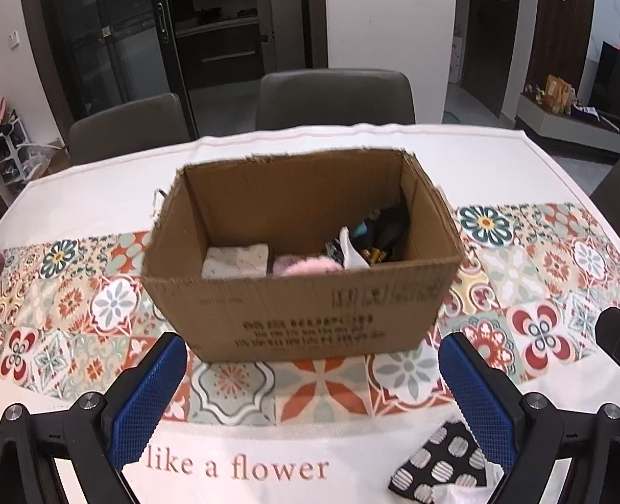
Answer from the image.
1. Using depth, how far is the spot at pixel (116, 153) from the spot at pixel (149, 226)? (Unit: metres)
0.384
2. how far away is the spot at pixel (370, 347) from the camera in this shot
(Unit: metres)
0.294
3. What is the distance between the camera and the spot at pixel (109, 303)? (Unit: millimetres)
375
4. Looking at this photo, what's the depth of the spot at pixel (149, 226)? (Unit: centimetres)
47.7
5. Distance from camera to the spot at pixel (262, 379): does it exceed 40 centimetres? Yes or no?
no
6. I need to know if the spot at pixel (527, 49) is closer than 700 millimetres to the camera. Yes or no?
no
